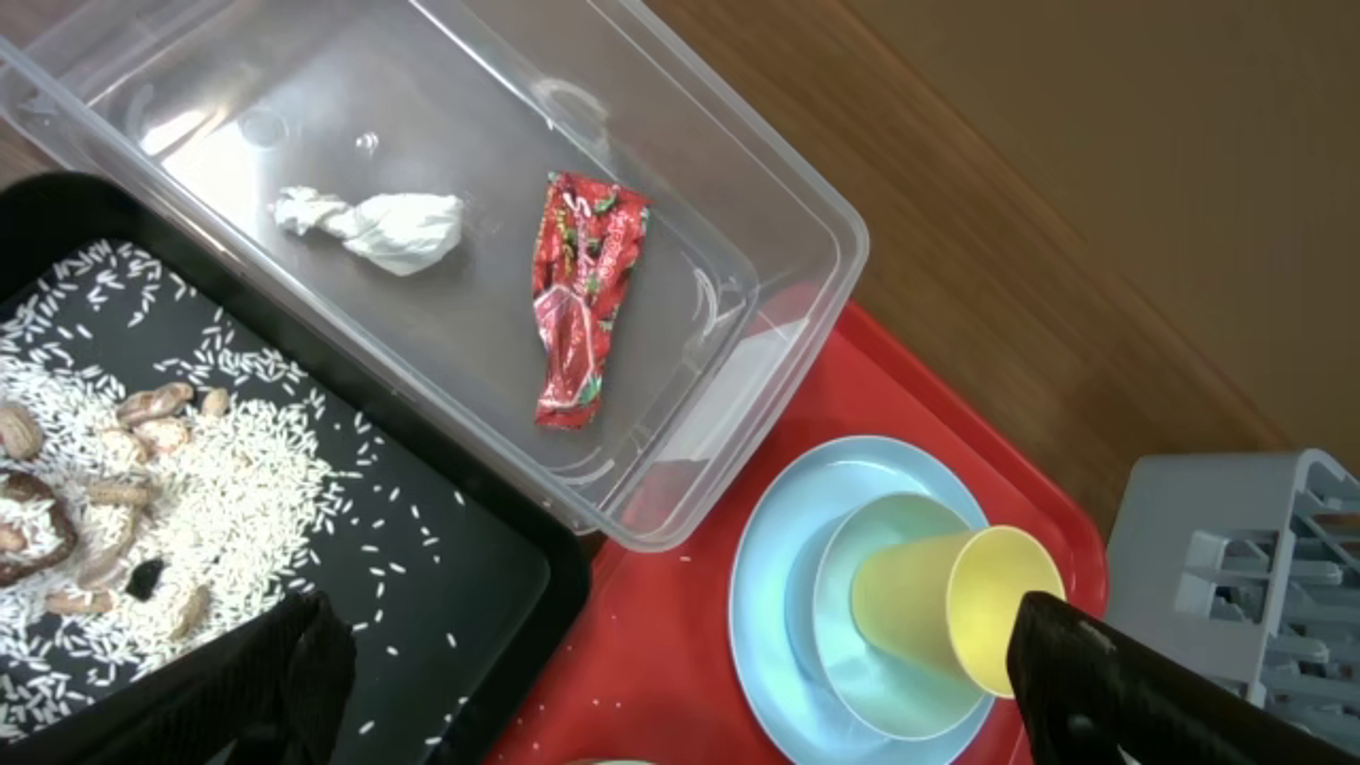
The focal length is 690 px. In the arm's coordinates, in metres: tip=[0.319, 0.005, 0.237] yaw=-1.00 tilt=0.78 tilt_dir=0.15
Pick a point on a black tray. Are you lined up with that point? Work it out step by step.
Black tray: at (502, 591)
Going straight down, the gripper lands at: (477, 574)
Offset right in the image ≈ 0.012 m
Offset up in the image ≈ -0.008 m
Image right, in the arm's axes = (cos(yaw), sin(yaw)) = (cos(-1.00), sin(-1.00)) = (0.540, -0.841)
Image up, in the arm's axes = (-sin(yaw), cos(yaw)) = (0.841, 0.540)
Move = offset right × image right + offset up × image up = 0.012 × (0.540, -0.841) + (-0.008) × (0.841, 0.540) = (0.000, -0.014) m
New position = tip + move = (0.319, 0.005) + (0.000, -0.014) = (0.319, -0.009) m
Length of the move = √(0.000² + (-0.014)²) = 0.014 m
Lined up (within 0.02 m)? 0.014 < 0.02, so yes
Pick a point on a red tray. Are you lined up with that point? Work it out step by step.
Red tray: at (634, 700)
Going straight down, the gripper lands at: (477, 574)
Offset right in the image ≈ 0.078 m
Offset up in the image ≈ -0.058 m
Image right, in the arm's axes = (cos(yaw), sin(yaw)) = (cos(-1.00), sin(-1.00)) = (0.540, -0.841)
Image up, in the arm's axes = (-sin(yaw), cos(yaw)) = (0.841, 0.540)
Move = offset right × image right + offset up × image up = 0.078 × (0.540, -0.841) + (-0.058) × (0.841, 0.540) = (-0.007, -0.097) m
New position = tip + move = (0.319, 0.005) + (-0.007, -0.097) = (0.312, -0.092) m
Length of the move = √((-0.007)² + (-0.097)²) = 0.097 m
Lined up (within 0.02 m)? 0.097 ≥ 0.02, so no
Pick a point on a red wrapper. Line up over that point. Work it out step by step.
Red wrapper: at (591, 230)
Going straight down, the gripper lands at: (477, 574)
Offset right in the image ≈ 0.042 m
Offset up in the image ≈ 0.173 m
Image right, in the arm's axes = (cos(yaw), sin(yaw)) = (cos(-1.00), sin(-1.00)) = (0.540, -0.841)
Image up, in the arm's axes = (-sin(yaw), cos(yaw)) = (0.841, 0.540)
Move = offset right × image right + offset up × image up = 0.042 × (0.540, -0.841) + 0.173 × (0.841, 0.540) = (0.168, 0.058) m
New position = tip + move = (0.319, 0.005) + (0.168, 0.058) = (0.487, 0.063) m
Length of the move = √(0.168² + 0.058²) = 0.178 m
Lined up before the move (within 0.02 m)? 0.178 ≥ 0.02, so no
